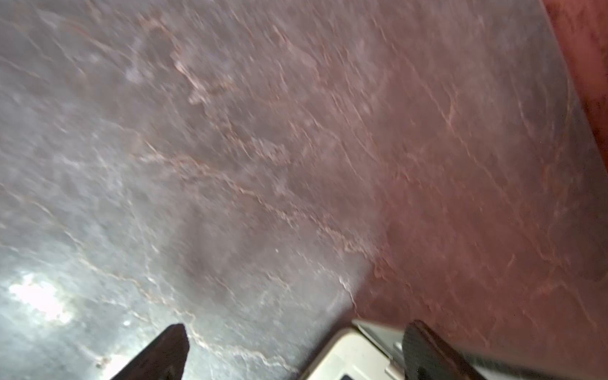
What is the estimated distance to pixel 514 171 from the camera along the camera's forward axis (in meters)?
0.162

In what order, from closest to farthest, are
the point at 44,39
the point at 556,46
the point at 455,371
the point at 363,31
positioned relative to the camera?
the point at 455,371
the point at 44,39
the point at 363,31
the point at 556,46

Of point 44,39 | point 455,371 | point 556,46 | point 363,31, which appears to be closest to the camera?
point 455,371

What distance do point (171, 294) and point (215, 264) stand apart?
23mm

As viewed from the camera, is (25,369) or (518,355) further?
(518,355)

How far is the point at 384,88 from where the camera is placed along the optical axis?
0.135 meters

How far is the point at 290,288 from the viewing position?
0.413 feet

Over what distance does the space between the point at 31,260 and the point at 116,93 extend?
0.073 metres

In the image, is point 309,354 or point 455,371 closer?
point 455,371

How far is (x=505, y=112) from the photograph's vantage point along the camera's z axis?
15.8 cm

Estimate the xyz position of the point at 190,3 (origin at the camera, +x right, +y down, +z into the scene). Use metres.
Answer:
(-0.050, -0.077, 0.107)

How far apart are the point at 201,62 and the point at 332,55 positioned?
2.50 inches

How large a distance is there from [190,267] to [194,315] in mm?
22

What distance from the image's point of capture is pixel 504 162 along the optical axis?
0.525ft

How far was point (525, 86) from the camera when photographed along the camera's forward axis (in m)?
0.161

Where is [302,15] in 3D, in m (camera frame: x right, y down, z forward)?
(-0.001, -0.079, 0.121)

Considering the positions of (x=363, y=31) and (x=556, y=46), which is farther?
(x=556, y=46)

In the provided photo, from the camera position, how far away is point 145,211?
106mm

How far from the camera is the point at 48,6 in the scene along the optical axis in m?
0.094

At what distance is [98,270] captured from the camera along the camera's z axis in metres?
0.102

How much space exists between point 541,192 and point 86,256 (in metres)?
0.263

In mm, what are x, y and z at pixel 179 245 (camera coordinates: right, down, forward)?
(-58, 24, 110)

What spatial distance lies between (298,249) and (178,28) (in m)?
0.110
